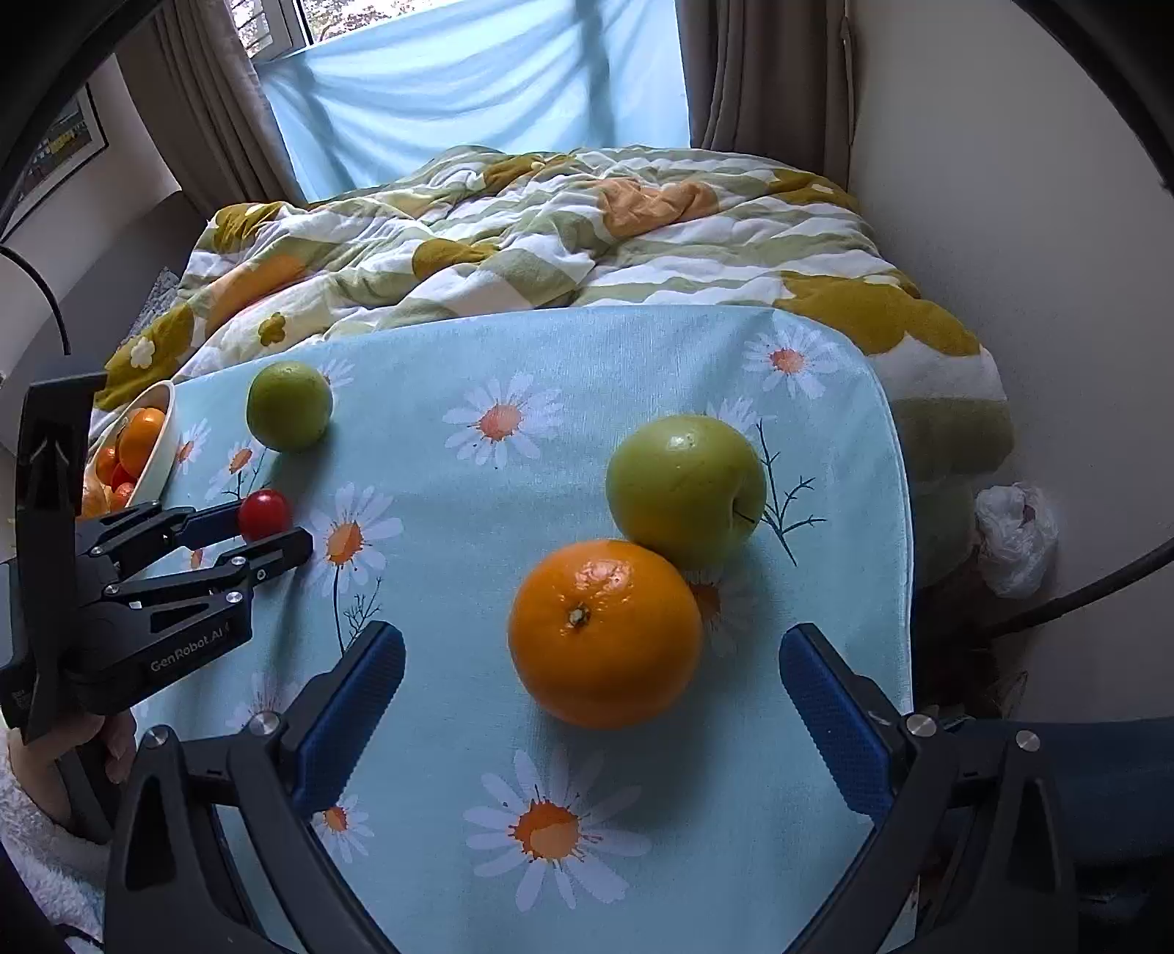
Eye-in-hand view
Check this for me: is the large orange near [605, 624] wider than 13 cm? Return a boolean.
False
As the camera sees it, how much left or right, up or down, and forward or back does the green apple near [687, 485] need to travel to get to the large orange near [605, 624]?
Left by 2.6 cm, then down by 3.7 cm, then back by 2.1 cm.
